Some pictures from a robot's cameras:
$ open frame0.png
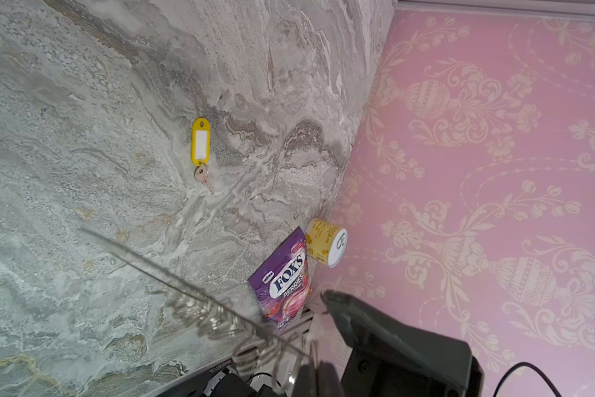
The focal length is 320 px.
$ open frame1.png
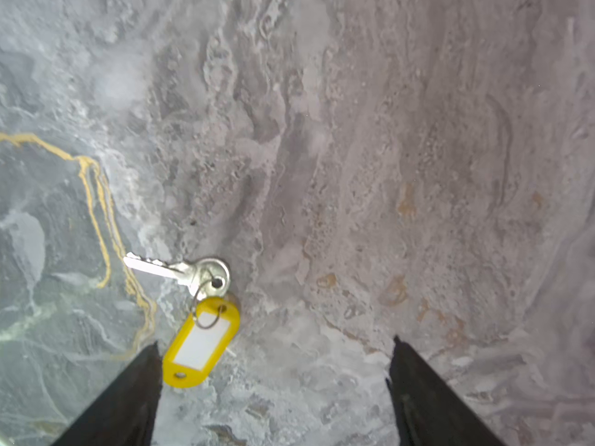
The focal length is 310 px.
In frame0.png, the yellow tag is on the left.
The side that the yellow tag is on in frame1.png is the left.
